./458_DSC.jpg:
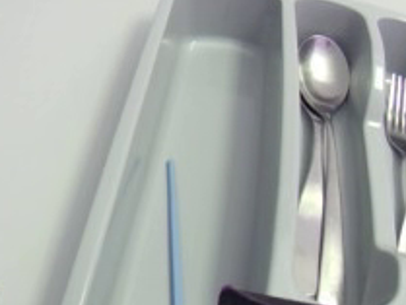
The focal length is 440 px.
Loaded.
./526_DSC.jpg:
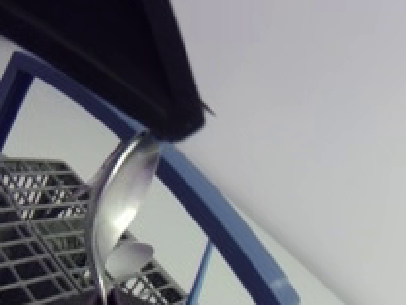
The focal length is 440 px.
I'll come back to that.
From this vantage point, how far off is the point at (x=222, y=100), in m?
Somewhere near 0.777 metres.
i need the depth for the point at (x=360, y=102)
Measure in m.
0.660 metres or so.
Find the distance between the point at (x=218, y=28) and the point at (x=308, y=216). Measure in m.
Looks like 0.359 metres.
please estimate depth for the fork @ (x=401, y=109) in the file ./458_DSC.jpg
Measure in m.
It's 0.314 metres away.
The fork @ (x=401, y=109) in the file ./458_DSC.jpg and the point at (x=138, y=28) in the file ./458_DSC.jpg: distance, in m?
Roughly 0.221 metres in a straight line.
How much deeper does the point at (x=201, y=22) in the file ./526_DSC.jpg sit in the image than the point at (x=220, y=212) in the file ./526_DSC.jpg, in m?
0.615 metres.
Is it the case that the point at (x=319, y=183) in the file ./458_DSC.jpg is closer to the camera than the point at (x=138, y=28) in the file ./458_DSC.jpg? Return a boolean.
True
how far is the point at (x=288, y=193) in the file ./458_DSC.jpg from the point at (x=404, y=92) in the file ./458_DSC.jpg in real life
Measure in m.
Estimated: 0.179 metres.
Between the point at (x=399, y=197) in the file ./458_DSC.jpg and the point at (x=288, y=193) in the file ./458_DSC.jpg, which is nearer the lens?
The point at (x=288, y=193) in the file ./458_DSC.jpg.
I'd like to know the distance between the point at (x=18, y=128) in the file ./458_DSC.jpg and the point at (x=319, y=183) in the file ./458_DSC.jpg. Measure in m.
I'd say 0.200 metres.
